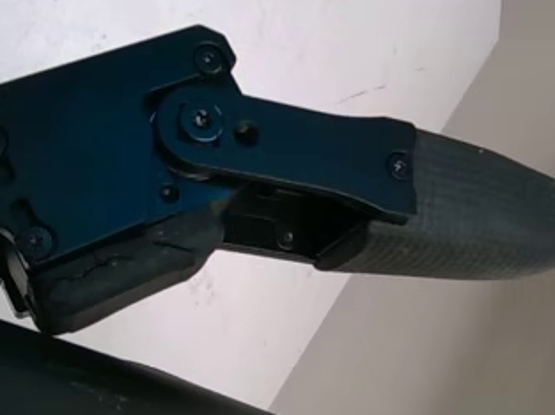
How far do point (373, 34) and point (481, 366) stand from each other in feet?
1.224

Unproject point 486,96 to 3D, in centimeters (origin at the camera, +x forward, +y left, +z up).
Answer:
(95.1, -27.8, 14.6)

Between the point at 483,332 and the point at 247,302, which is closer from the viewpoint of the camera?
the point at 247,302

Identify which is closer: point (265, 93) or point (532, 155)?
point (265, 93)

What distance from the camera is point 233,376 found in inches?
24.24

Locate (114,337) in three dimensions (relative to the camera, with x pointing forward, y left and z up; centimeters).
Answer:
(44.0, 10.5, -8.4)

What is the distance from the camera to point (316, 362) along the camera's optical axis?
769 millimetres

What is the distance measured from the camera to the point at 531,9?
103.2 centimetres

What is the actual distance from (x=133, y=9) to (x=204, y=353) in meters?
0.290

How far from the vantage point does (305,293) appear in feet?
2.320

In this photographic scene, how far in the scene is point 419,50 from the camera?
751mm

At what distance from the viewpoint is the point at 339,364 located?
0.767 m

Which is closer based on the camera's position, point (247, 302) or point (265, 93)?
point (265, 93)

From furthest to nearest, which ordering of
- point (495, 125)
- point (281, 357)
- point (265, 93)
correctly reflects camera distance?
point (495, 125)
point (281, 357)
point (265, 93)

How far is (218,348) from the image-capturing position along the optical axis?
0.578 m

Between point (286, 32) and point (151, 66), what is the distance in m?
0.437

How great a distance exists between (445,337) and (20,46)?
59.3 centimetres

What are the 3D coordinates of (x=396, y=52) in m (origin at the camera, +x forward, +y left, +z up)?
(0.698, -0.115, 0.150)

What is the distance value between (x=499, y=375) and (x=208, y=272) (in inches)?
15.55

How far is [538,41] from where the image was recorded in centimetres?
99.8

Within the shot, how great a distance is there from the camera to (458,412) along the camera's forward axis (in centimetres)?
73.1

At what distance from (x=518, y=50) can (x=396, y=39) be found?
38.0 centimetres

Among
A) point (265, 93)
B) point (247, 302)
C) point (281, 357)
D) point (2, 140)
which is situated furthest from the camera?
point (281, 357)
